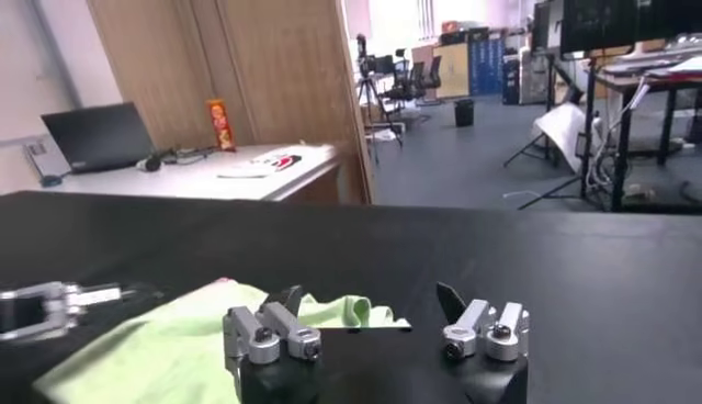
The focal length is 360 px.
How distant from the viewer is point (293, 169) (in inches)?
41.97

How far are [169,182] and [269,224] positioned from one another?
2.133ft

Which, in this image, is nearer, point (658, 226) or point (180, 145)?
point (658, 226)

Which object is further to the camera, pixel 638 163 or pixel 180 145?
pixel 638 163

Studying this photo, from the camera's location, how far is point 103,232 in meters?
0.798

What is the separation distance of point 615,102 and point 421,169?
1698mm

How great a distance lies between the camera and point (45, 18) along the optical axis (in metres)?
2.760

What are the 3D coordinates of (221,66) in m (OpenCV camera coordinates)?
(-0.587, -0.629, 1.596)

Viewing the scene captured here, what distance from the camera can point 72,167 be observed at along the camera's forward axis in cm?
154.5

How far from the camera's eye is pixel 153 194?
1.062 meters

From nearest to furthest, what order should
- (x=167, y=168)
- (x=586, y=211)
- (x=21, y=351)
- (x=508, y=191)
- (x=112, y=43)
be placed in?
(x=21, y=351)
(x=167, y=168)
(x=112, y=43)
(x=586, y=211)
(x=508, y=191)

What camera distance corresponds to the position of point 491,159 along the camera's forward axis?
341.9 centimetres

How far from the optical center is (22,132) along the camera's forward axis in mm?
2718

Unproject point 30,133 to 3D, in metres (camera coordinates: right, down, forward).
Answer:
(-2.497, -0.576, 2.762)

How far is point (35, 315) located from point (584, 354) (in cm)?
45.6

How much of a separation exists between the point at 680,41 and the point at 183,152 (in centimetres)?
387.3

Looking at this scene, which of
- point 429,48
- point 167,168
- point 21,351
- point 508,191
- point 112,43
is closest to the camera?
point 21,351

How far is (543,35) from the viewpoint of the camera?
8.441 feet

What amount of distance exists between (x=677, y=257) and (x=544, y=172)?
2779mm

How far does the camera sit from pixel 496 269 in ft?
1.431

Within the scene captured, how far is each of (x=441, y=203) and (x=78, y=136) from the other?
2169 mm

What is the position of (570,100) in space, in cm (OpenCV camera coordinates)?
(212.4, -104.5, 347.8)

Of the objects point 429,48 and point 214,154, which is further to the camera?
point 429,48
